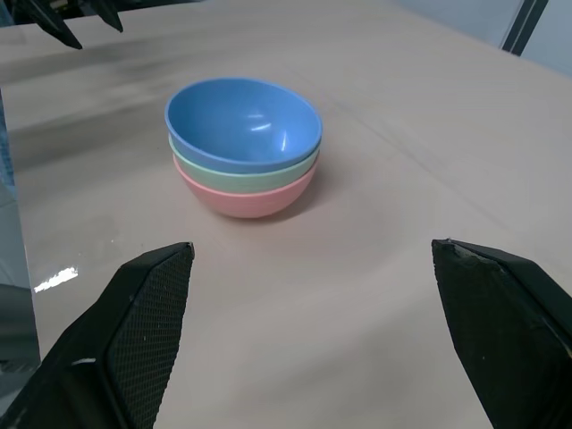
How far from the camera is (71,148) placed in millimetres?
390

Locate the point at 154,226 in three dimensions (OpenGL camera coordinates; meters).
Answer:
(-0.114, -0.013, -0.317)

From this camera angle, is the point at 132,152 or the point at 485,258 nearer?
the point at 485,258

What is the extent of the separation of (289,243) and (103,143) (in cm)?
25.2

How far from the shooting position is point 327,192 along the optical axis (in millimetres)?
354

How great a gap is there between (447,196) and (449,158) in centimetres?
6.7

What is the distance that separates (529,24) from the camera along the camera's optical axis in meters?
0.735

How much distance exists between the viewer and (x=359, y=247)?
30.8cm

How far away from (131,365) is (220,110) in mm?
298

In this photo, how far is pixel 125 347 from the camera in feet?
0.199

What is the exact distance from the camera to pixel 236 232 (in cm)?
31.4

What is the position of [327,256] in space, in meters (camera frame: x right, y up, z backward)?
(0.042, -0.039, -0.299)

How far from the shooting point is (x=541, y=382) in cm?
5.9

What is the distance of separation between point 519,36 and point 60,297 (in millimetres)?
967

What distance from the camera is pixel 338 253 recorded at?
0.303 meters

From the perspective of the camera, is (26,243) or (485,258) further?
(26,243)

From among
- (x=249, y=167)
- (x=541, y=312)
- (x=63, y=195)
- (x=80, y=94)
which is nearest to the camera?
(x=541, y=312)

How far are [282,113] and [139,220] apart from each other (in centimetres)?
16.9

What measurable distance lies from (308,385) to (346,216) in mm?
159

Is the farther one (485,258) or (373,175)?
(373,175)

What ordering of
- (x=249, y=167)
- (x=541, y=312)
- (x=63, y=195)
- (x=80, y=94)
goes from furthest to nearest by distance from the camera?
(x=80, y=94), (x=63, y=195), (x=249, y=167), (x=541, y=312)

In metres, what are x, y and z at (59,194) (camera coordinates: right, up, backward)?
(-0.218, 0.017, -0.343)

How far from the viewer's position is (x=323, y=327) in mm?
254
